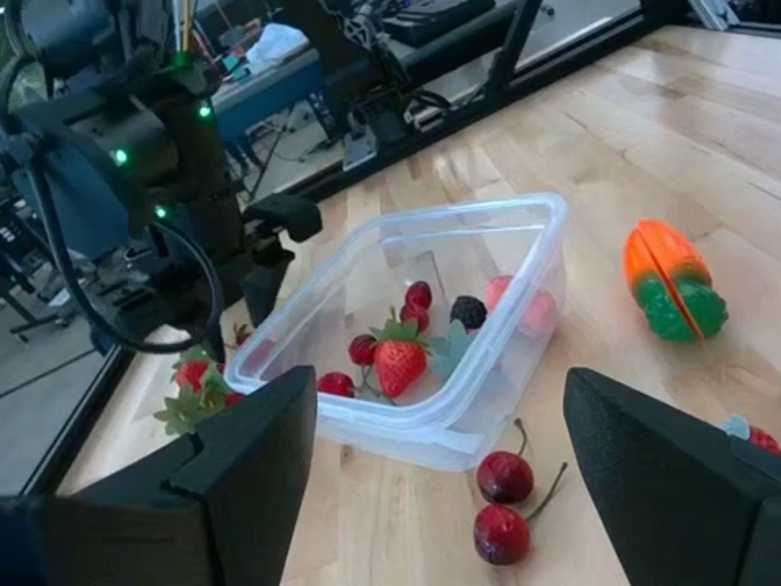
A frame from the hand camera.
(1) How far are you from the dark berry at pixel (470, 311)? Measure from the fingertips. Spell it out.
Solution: two hundred twelve millimetres
